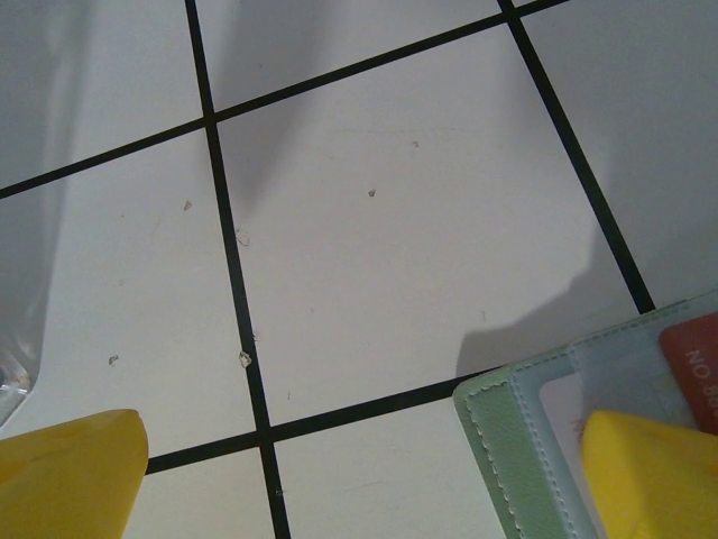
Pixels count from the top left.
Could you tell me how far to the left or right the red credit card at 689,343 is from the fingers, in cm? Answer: Around 7.1 centimeters to the right.
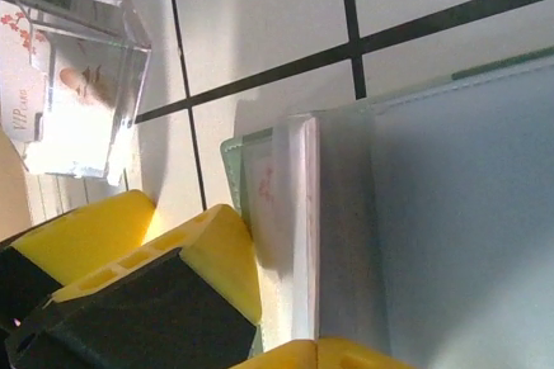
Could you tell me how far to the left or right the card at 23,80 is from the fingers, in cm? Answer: Around 14.0 centimeters to the left.
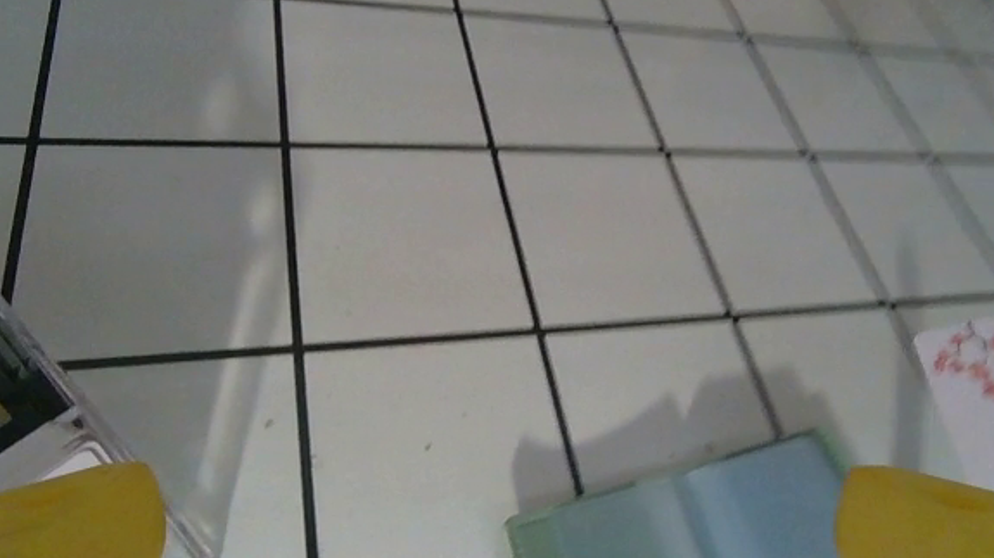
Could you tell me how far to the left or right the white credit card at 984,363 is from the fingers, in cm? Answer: Around 14.3 centimeters to the right.
